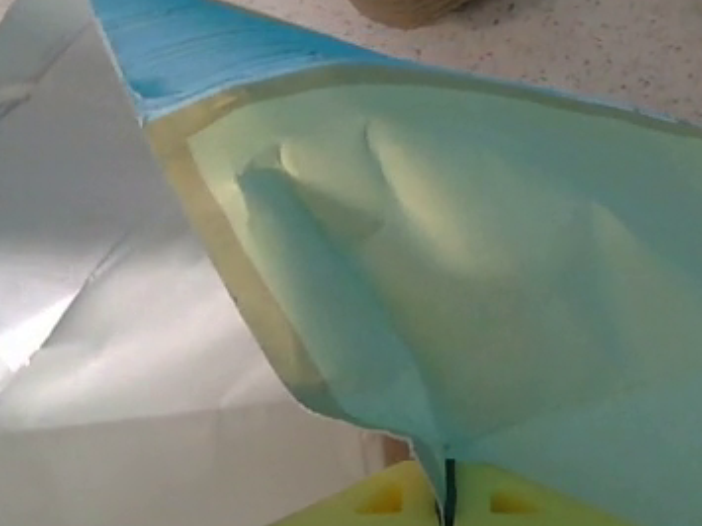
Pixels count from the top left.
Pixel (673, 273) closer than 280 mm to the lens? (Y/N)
Y
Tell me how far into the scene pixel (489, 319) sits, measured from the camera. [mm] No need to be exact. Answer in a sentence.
Pixel (489, 319) is at a depth of 106 mm.
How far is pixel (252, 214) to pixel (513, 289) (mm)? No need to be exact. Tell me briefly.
Straight-line distance, pixel (252, 214) to pixel (513, 289): 39 mm.
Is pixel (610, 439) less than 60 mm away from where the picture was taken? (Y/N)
N
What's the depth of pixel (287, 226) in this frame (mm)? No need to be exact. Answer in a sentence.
Relative to the camera, pixel (287, 226) sits at a depth of 94 mm.
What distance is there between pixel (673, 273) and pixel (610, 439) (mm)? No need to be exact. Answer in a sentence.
Between pixel (673, 273) and pixel (610, 439), the distance is 30 mm.
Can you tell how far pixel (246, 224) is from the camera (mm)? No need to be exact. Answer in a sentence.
The camera is separated from pixel (246, 224) by 92 mm.
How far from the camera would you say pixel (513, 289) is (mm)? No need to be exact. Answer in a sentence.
From the lens, pixel (513, 289) is about 108 mm away.
